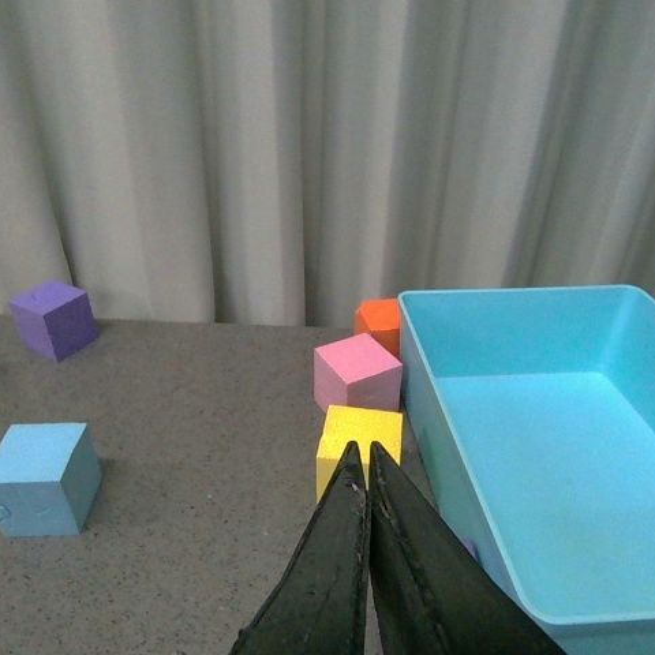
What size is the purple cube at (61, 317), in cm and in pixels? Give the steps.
Actual span: about 8.3 cm
Opposite edges: (21, 335), (90, 305)
Span in pixels = sqrt((90 - 21)^2 + (335 - 305)^2) = 75 px
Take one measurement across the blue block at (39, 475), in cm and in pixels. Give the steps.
Actual span: about 8.2 cm
Opposite edges: (38, 425), (42, 535)
Span in pixels = sqrt((42 - 38)^2 + (535 - 425)^2) = 110 px
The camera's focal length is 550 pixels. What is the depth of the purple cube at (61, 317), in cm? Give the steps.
Depth = focal length * actual span / span in pixels = 550 * 8.3 / 75 = 60.9 cm
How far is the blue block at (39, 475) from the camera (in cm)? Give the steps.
Depth = focal length * actual span / span in pixels = 550 * 8.2 / 110 = 41.0 cm
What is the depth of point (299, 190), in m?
0.597
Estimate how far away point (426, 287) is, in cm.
70.8
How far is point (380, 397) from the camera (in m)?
0.495
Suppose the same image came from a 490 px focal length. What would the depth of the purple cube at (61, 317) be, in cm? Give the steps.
Depth = focal length * actual span / span in pixels = 490 * 8.3 / 75 = 54.2 cm
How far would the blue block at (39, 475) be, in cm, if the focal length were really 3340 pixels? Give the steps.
Depth = focal length * actual span / span in pixels = 3340 * 8.2 / 110 = 249.0 cm
